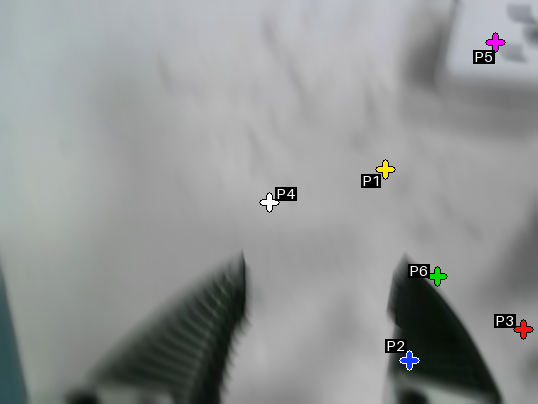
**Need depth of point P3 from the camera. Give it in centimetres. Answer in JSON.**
{"estimate_cm": 13.3}

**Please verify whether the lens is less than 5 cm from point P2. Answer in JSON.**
{"estimate": false}

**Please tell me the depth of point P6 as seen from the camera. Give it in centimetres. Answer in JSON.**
{"estimate_cm": 14.1}

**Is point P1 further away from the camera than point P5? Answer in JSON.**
{"estimate": true}

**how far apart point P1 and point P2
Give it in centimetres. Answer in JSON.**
{"estimate_cm": 7.7}

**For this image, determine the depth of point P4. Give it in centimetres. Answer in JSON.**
{"estimate_cm": 15.9}

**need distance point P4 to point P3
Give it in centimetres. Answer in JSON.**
{"estimate_cm": 10.3}

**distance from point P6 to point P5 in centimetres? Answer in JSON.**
{"estimate_cm": 8.2}

